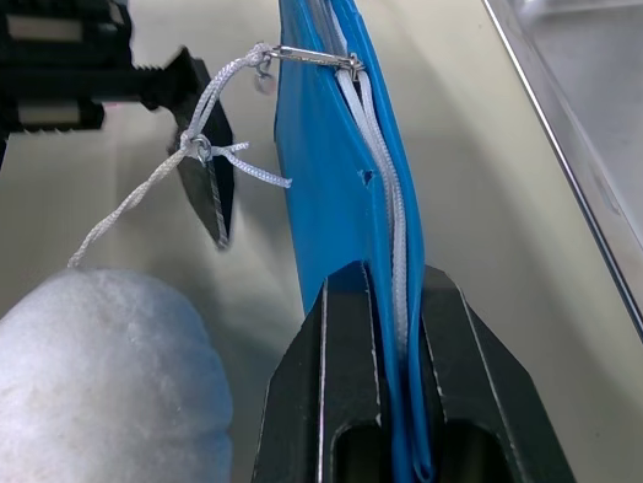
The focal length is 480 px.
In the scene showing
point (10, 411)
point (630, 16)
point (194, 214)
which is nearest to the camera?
point (10, 411)

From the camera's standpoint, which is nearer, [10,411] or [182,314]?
[10,411]

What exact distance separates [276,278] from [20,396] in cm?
9.1

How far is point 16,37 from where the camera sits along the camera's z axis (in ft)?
0.449

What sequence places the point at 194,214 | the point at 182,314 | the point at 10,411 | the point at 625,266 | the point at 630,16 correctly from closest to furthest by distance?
the point at 10,411
the point at 182,314
the point at 625,266
the point at 194,214
the point at 630,16

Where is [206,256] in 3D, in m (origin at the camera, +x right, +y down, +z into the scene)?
(-0.043, 0.005, 0.181)

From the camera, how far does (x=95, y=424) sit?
9.6 cm

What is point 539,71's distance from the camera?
0.216 metres

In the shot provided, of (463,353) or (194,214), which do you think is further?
(194,214)

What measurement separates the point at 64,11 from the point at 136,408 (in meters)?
0.114

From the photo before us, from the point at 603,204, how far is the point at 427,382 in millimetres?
149

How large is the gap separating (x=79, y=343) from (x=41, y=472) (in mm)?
25

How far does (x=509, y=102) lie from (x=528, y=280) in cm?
9.3

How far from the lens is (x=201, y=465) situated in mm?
106

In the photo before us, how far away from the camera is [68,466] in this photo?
0.299 ft

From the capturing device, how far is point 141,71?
0.554ft

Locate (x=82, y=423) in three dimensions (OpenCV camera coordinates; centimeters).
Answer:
(-4.7, 3.6, 9.5)

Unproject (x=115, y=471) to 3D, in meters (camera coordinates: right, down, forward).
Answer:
(-0.040, 0.044, 0.093)

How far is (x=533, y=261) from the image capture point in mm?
165

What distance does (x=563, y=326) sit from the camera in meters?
0.151

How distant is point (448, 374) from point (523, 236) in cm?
12.4

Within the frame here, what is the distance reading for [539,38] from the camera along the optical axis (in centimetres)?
23.2

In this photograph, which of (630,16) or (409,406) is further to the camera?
(630,16)
